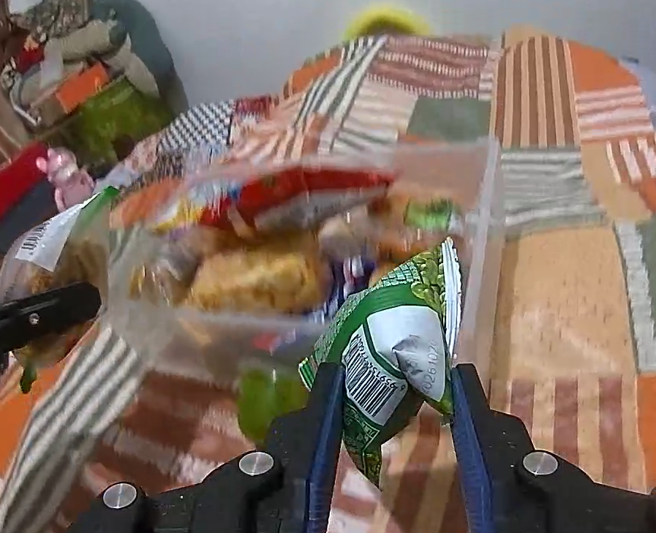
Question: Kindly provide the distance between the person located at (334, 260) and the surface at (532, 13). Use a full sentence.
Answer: I don't see the person anywhere in the frame.

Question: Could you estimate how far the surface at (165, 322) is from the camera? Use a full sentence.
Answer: The range from the camera to the surface at (165, 322) is 9.9 in.

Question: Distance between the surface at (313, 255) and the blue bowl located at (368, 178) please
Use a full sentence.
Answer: No blue bowl in view, so I can't say.

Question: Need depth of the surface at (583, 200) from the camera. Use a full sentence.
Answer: From the lens, the surface at (583, 200) is about 12.9 in away.

